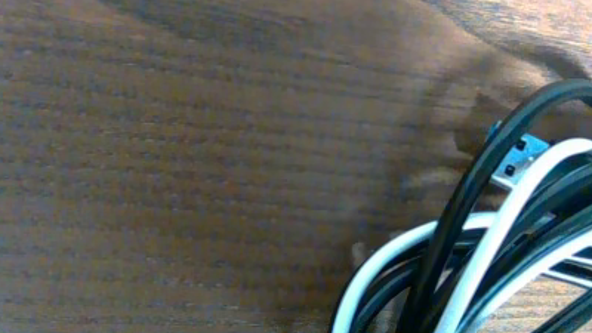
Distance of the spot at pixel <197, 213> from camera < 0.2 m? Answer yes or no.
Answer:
yes
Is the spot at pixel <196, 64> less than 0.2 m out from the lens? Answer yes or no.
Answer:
yes
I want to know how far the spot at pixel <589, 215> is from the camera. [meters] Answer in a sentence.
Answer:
The spot at pixel <589, 215> sits about 0.093 m away.
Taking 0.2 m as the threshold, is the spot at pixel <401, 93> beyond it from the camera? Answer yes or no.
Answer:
no
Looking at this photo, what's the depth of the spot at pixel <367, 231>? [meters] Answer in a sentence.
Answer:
That's 0.103 m.
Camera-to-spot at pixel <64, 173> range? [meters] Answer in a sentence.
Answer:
The depth is 0.089 m.
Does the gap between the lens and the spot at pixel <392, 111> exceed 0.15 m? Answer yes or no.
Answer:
no
